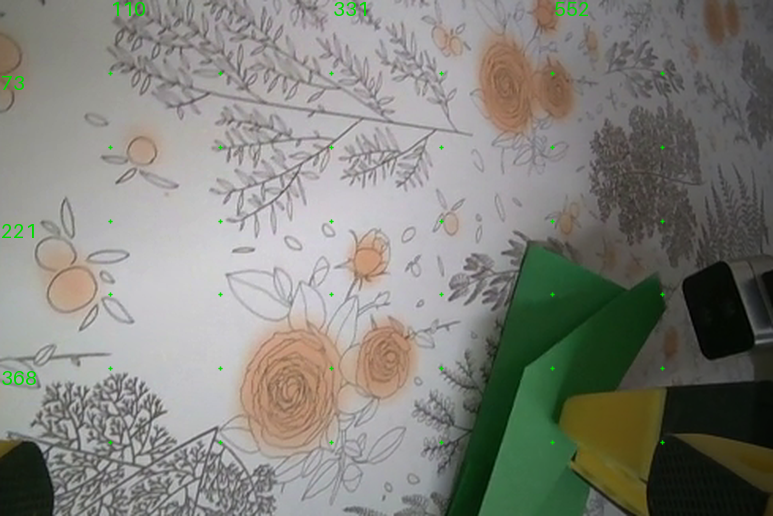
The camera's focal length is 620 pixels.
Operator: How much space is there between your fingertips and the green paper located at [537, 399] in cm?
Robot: 18.2 cm.
